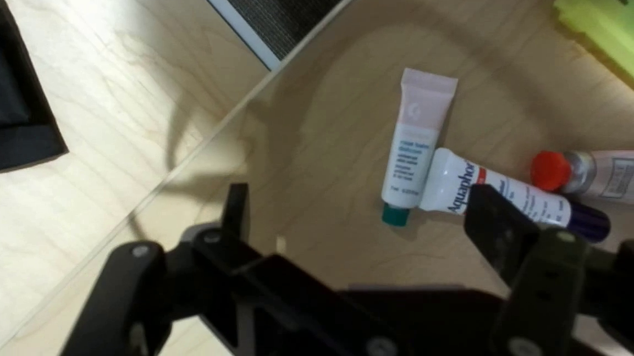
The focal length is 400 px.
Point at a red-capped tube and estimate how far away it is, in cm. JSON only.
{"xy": [584, 172], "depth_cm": 17.1}
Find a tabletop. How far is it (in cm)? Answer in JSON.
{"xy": [337, 246], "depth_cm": 19.9}
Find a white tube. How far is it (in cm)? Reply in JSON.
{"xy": [417, 142], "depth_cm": 17.8}
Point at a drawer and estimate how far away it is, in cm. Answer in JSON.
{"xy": [117, 87], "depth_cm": 25.3}
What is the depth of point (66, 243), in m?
0.28
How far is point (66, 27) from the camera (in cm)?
24.3
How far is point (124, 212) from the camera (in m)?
0.28
